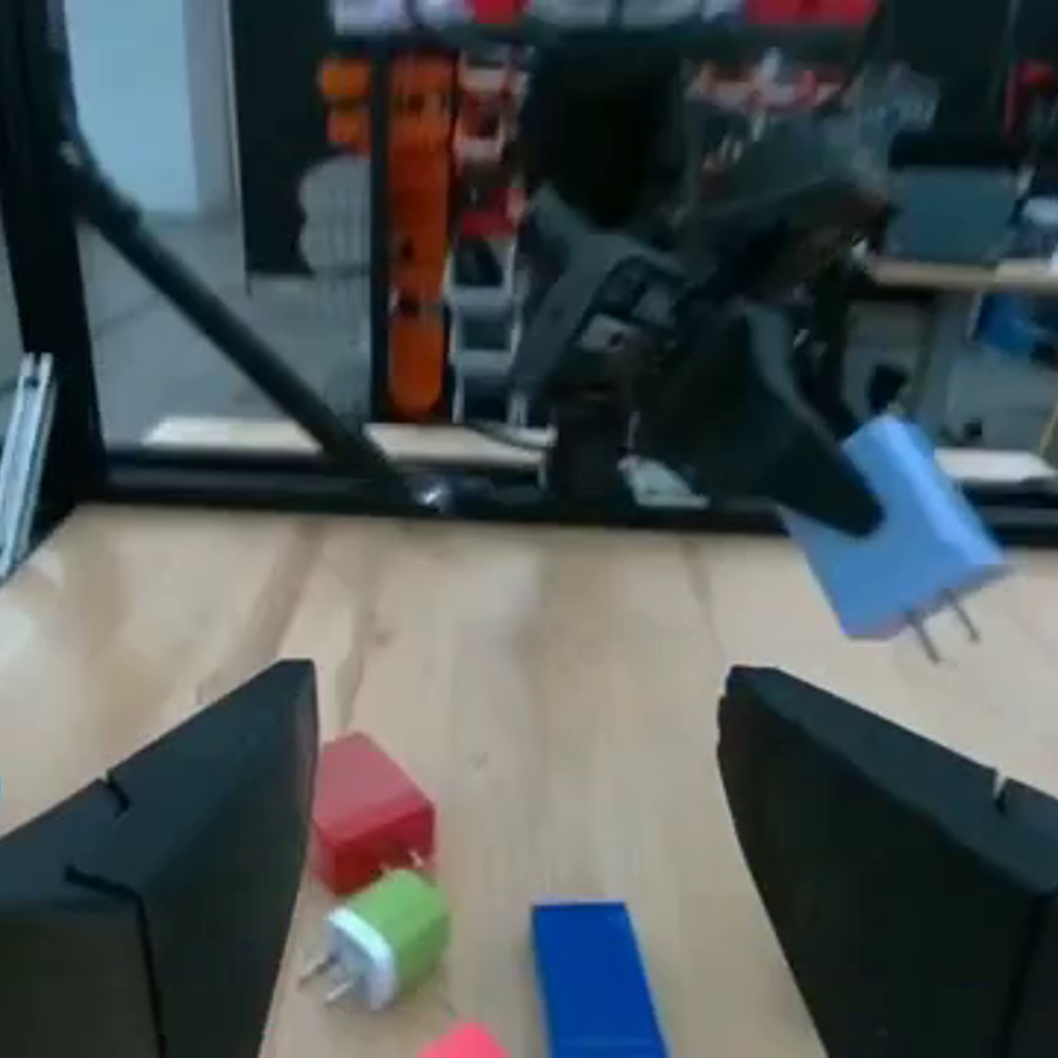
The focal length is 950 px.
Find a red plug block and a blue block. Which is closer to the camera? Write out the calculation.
Red plug block: at (374, 812), depth ≈ 36.4 cm
Blue block: at (589, 971), depth ≈ 31.3 cm
Comparison: 31.3 < 36.4
Closer: blue block
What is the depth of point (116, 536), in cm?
63.6
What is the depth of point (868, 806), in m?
0.075
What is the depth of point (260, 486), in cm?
67.3
